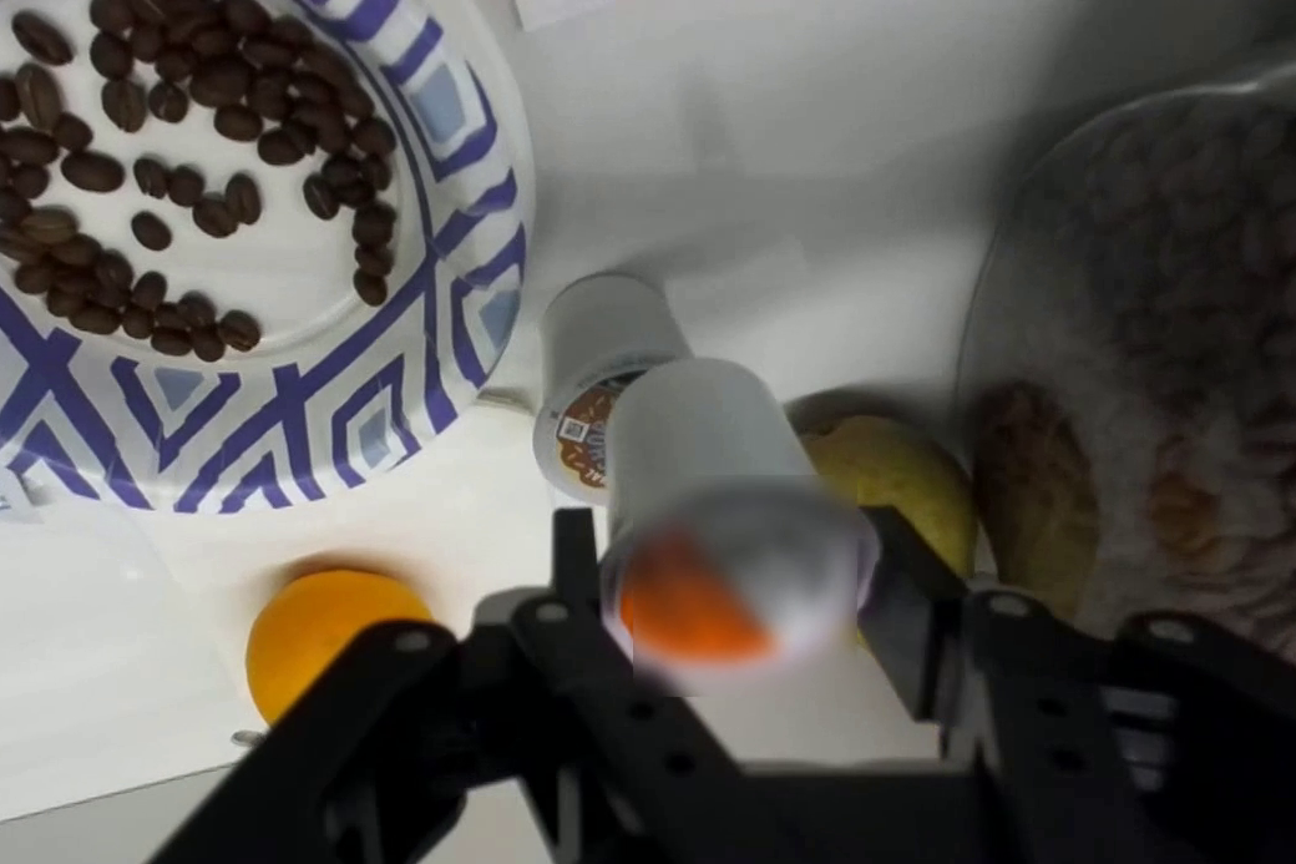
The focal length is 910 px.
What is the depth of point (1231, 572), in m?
0.18
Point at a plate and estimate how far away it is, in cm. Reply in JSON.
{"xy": [271, 428], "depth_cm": 24.0}
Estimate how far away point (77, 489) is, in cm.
22.8
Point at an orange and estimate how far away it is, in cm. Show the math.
Position in the image: (332, 602)
Edge pixels: (247, 675), (393, 579)
Size in the image = √((393 − 247)² + (675 − 579)²) = 175 px
True size ≈ 5.3 cm
Depth = focal length × true size / size in the image = 910 × 5.3 / 175 = 27.6 cm
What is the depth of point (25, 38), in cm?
18.6
